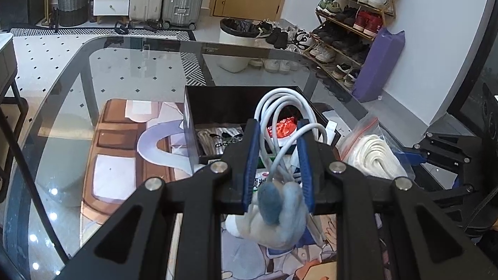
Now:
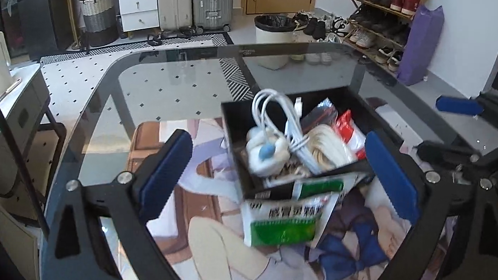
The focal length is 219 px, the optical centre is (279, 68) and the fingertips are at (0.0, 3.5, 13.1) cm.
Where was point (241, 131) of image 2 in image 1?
[201, 115]
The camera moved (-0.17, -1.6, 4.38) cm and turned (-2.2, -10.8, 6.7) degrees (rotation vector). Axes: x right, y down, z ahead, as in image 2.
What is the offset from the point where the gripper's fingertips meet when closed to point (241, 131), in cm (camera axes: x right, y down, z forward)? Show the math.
Match in image 1: (201, 115)
Lens distortion: small
Without the rotation = (201, 115) rotated by (2.2, 10.8, -6.7) degrees = (251, 110)
Shift in y = 110 − 131 = -21 px
Pixels from centre = 110 − 68 = 42 px
Depth = (focal length × move down − pixels from centre × move ahead) / shift = (219 × (-1.6) − 42 × 4.38) / (-21) = (-350.4 − 183.96) / (-21) = -534.36 / (-21) = 25.4 cm
Right of the camera ≈ -4.6 cm
Down from the camera ≈ 7.6 cm
Offset = (right, down, depth) − fingertips = (-4.6, 7.6, 25.4) − (0.0, 3.5, 13.1) = (-4.6, 4.1, 12.3) cm
Between the fingers? no
